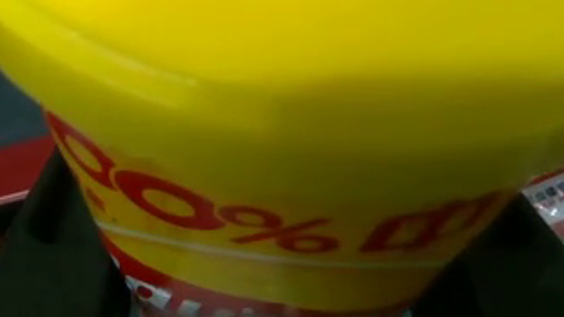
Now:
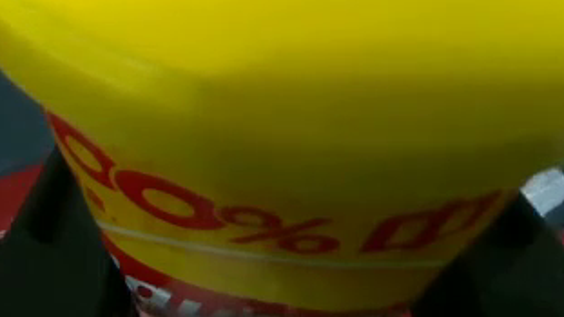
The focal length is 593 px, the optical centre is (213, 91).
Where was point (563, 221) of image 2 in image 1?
out of view
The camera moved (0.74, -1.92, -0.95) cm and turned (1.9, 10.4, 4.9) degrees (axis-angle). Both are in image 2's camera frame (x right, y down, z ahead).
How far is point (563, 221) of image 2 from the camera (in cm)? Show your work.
In image 1: out of view, so can't triangulate
Estimated depth ≈ 72.1 cm
